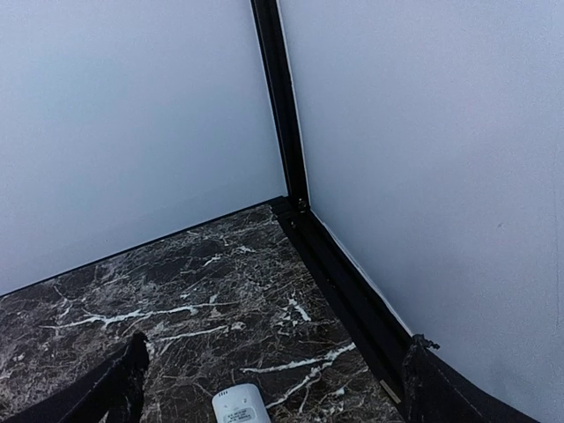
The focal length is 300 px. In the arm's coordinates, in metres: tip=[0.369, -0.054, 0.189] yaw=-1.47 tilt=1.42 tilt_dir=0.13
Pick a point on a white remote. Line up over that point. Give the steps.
White remote: pixel (238, 404)
Where the gripper would land: below the picture
Gap right in the picture ≈ -0.062 m
Gap up in the picture ≈ 0.042 m
Picture right, in the arm's axes = (cos(yaw), sin(yaw)) = (cos(-1.47), sin(-1.47)) = (0.101, -0.995)
Picture up, in the arm's axes = (-sin(yaw), cos(yaw)) = (0.995, 0.101)
Move = gap right × picture right + gap up × picture up = -0.062 × (0.101, -0.995) + 0.042 × (0.995, 0.101) = (0.036, 0.066) m
New position = tip + move = (0.369, -0.054) + (0.036, 0.066) = (0.405, 0.012) m
Length of the move = √(0.036² + 0.066²) = 0.075 m
Lined up to begin with (within 0.02 m)? 0.075 ≥ 0.02, so no
